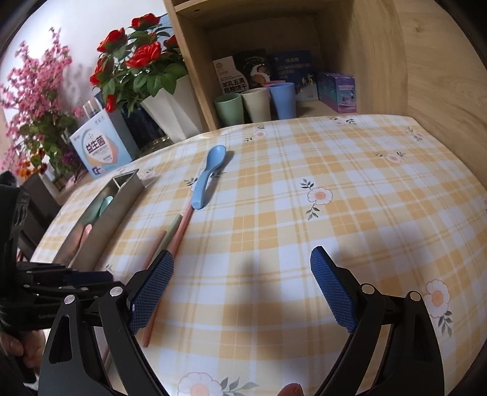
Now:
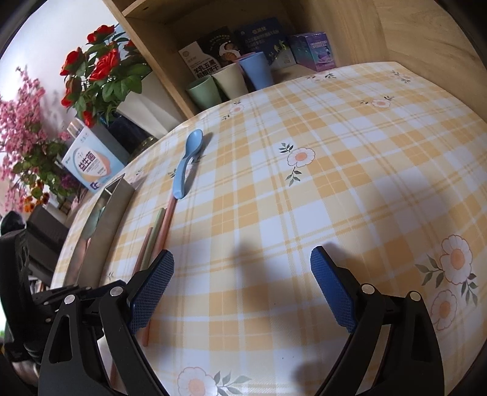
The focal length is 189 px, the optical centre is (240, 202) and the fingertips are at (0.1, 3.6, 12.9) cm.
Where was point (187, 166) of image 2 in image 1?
[208, 179]
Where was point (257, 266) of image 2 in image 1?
[274, 286]
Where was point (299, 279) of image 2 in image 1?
[311, 300]
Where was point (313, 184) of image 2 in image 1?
[329, 222]
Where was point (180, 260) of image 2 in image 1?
[194, 269]
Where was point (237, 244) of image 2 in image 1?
[256, 264]
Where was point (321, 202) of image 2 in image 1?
[335, 239]
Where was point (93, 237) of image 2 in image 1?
[95, 225]
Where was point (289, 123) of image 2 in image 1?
[311, 161]
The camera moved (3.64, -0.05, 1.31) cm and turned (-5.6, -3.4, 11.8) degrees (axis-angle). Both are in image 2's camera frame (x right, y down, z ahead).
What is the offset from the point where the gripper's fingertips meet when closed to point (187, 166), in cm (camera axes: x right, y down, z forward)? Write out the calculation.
In image 1: (208, 179)
Lens distortion: small
With the camera's turn undone = (208, 179) rotated by (5.6, 3.4, -11.8) degrees = (213, 166)
Shift in x = 213 - 187 = 26 px
Pixels from centre = 213 - 240 = -27 px
Depth = (focal length · move right - pixels from centre · move ahead) / shift = (189 · 3.64 - (-27) · 1.31) / 26 = (687.96 - (-35.37)) / 26 = 723.33 / 26 = 27.8 cm
Right of the camera ≈ -8.1 cm
Down from the camera ≈ -5.5 cm
Offset = (right, down, depth) - fingertips = (-8.1, -5.5, 27.8) - (0.1, 3.6, 12.9) = (-8.2, -9.1, 14.9) cm
Would closing now pinch that exact spot? no
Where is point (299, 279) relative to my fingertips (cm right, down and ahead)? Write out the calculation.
In image 1: (311, 300)
Lens distortion: too large to triangulate
Depth by eye ≈ 11.5 cm
Right of the camera ≈ 4.0 cm
Down from the camera ≈ 5.1 cm
Offset = (right, down, depth) - fingertips = (4.0, 5.1, 11.5) - (0.1, 3.6, 12.9) = (3.9, 1.5, -1.4) cm
Would closing now pinch that exact spot? maybe
